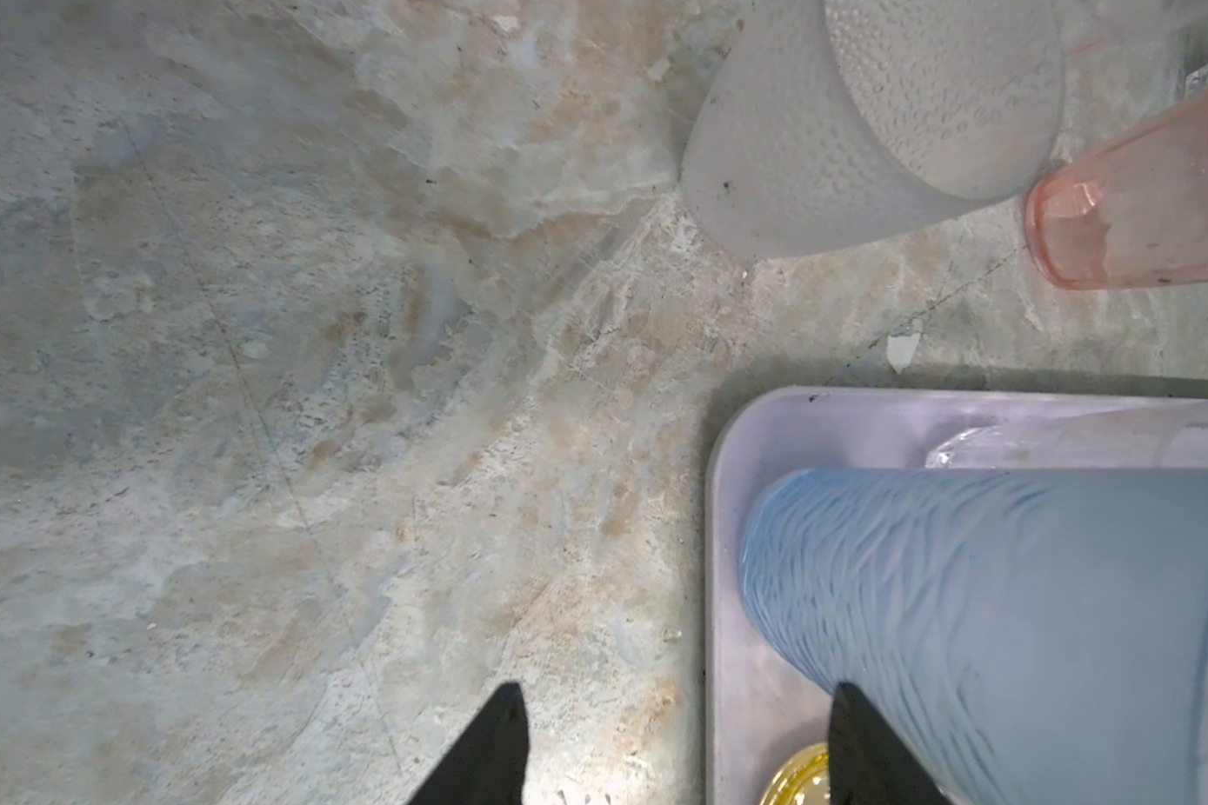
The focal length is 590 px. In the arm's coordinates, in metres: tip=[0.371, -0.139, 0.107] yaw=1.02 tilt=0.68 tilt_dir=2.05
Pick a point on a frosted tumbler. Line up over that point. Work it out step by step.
Frosted tumbler: pixel (1144, 652)
Going straight down, the gripper lands at: (551, 578)
Offset right in the picture ≈ 0.061 m
Offset up in the picture ≈ 0.012 m (as if seen from straight overhead; perspective puts the point's pixel below the landing spot)
Picture right, in the arm's axes = (cos(yaw), sin(yaw)) = (cos(1.02), sin(1.02)) = (0.523, 0.852)
Picture up, in the arm's axes = (-sin(yaw), cos(yaw)) = (-0.852, 0.523)
Move = offset right × picture right + offset up × picture up = 0.061 × (0.523, 0.852) + 0.012 × (-0.852, 0.523) = (0.022, 0.058) m
Goal = tip + move = (0.371, -0.139) + (0.022, 0.058) = (0.393, -0.081) m
Distance to move = √(0.022² + 0.058²) = 0.062 m
Lined up already (within 0.02 m)? 0.062 ≥ 0.02, so no
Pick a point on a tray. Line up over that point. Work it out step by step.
Tray: pixel (803, 428)
Going straight down, the gripper lands at: (551, 578)
Offset right in the picture ≈ 0.095 m
Offset up in the picture ≈ 0.044 m
Picture right, in the arm's axes = (cos(yaw), sin(yaw)) = (cos(1.02), sin(1.02)) = (0.523, 0.852)
Picture up, in the arm's axes = (-sin(yaw), cos(yaw)) = (-0.852, 0.523)
Move = offset right × picture right + offset up × picture up = 0.095 × (0.523, 0.852) + 0.044 × (-0.852, 0.523) = (0.012, 0.104) m
Goal = tip + move = (0.371, -0.139) + (0.012, 0.104) = (0.383, -0.035) m
Distance to move = √(0.012² + 0.104²) = 0.105 m
Lined up already (within 0.02 m)? 0.105 ≥ 0.02, so no
